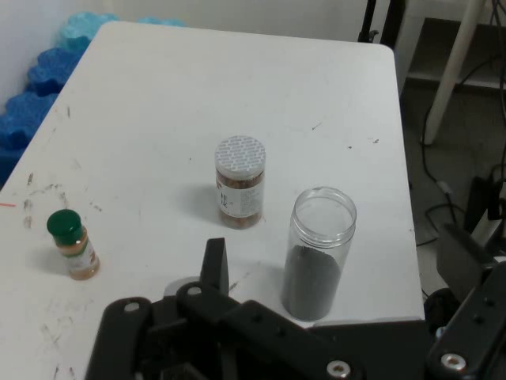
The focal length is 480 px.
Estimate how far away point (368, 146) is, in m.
0.770
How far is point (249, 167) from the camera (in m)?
0.575
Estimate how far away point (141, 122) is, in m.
0.797
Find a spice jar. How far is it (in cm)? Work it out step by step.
Location: (239, 154)
Edges: (217, 182), (263, 182)
Size in pixels = 263 - 217 = 46 px
Real size ≈ 5.9 cm
Depth = focal length · real size / size in pixels = 480 · 5.9 / 46 = 61.6 cm
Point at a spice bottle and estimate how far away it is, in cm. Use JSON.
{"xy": [69, 233], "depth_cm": 53.7}
